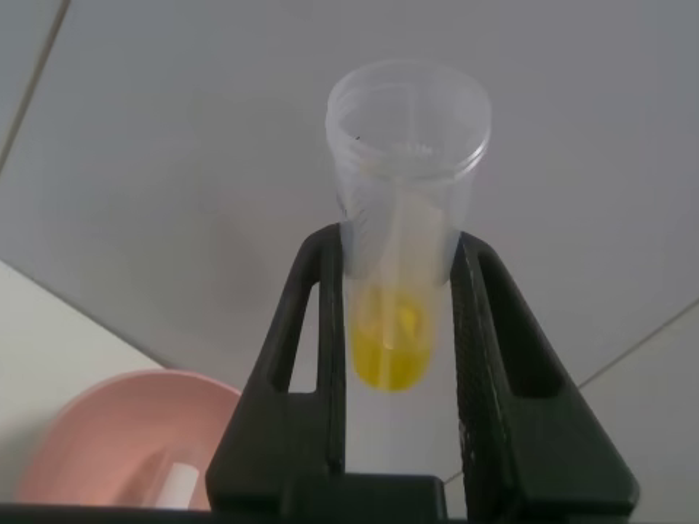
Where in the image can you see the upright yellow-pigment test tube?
(402, 219)

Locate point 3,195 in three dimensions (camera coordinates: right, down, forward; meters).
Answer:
(-0.231, -0.044, 0.317)

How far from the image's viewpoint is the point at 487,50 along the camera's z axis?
246 mm

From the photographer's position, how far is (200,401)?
0.929 feet

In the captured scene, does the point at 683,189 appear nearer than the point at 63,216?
Yes

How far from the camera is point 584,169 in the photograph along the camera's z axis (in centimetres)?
26.5

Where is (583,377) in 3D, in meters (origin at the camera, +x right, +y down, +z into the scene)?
(0.163, 0.081, 0.324)

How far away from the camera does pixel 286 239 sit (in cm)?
30.6

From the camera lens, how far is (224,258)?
317 millimetres

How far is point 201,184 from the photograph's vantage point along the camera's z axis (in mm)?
296

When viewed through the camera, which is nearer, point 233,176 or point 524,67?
point 524,67

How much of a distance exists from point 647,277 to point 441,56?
184 mm

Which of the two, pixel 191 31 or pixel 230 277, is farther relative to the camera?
pixel 230 277

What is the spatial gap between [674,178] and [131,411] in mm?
330

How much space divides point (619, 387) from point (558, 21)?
24.0 centimetres

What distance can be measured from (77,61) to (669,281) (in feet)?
1.24

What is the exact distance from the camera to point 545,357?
0.276 ft

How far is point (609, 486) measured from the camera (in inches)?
2.48
